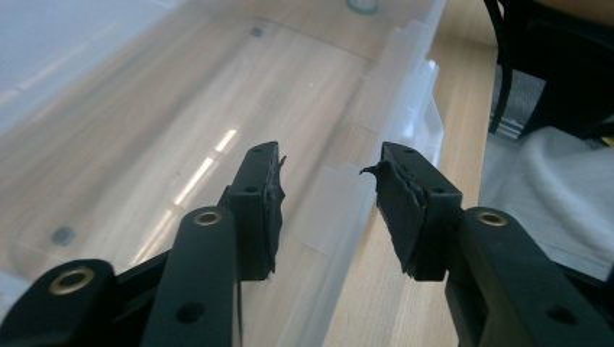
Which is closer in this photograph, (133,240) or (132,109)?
(133,240)

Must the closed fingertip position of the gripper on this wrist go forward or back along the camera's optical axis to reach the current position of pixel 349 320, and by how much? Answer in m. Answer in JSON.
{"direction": "forward", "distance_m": 0.079}

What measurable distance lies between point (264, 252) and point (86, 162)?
204 mm

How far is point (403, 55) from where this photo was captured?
33.8cm

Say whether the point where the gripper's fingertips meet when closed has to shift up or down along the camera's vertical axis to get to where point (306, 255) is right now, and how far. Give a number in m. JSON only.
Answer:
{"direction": "down", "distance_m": 0.047}

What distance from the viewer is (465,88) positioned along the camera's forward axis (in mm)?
322

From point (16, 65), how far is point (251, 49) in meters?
0.195

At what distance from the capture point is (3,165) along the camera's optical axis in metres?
0.212

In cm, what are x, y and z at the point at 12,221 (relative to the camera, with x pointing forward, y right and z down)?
(19.4, -18.3, 3.0)

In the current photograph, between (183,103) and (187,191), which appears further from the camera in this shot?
(183,103)

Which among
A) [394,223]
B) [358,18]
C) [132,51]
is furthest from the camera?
[358,18]

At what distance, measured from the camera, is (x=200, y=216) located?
7.5 centimetres

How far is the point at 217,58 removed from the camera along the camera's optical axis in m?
0.296

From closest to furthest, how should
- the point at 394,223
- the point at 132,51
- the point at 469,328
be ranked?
the point at 469,328, the point at 394,223, the point at 132,51

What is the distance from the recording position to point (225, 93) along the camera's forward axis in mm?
273

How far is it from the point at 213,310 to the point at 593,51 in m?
0.456

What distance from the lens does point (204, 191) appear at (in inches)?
8.73

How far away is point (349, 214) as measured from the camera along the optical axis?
0.747 feet

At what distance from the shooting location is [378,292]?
203mm

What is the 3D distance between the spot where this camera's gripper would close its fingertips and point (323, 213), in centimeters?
11.4

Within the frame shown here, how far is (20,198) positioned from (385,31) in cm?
36.5

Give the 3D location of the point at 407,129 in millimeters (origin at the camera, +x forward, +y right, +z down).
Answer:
(143, 46, -20)

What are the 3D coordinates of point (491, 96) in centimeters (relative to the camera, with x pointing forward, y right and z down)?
(32.3, 19.1, -8.1)

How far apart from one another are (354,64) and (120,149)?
0.737 feet

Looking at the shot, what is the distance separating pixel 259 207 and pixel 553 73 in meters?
0.442

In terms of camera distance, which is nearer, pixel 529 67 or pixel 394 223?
pixel 394 223

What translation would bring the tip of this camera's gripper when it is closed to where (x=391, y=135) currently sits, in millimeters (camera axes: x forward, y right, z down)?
(28, 28, -25)
